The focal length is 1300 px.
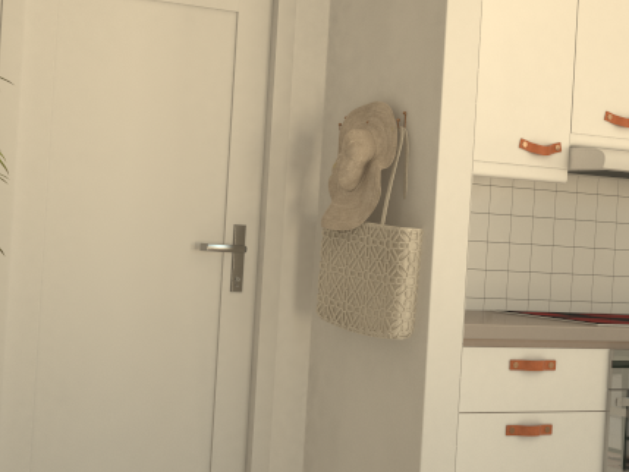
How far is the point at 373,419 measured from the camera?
384cm

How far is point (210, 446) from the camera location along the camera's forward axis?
4.03 metres

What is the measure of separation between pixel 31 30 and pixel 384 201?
1.13 m

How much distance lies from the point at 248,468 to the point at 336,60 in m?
1.31

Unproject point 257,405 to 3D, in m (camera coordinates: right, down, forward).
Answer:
(-0.18, 0.53, 4.06)

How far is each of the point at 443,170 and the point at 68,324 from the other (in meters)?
1.17

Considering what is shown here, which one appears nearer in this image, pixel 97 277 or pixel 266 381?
pixel 97 277

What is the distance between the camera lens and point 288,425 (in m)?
4.13

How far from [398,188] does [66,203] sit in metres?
0.96

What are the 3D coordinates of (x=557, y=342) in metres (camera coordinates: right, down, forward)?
(0.72, 0.31, 3.97)

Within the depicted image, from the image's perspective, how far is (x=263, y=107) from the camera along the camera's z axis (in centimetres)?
407

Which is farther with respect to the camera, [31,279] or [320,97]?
[320,97]

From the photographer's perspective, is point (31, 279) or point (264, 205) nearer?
point (31, 279)

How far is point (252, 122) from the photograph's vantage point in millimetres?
4058

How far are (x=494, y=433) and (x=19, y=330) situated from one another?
140 centimetres

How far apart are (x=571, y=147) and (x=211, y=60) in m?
1.20

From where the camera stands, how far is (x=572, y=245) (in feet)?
15.5

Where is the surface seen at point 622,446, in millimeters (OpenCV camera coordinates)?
(928, 638, 4081)

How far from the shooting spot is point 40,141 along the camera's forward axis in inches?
145

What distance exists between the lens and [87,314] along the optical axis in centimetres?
380

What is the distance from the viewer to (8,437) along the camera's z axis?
367 cm
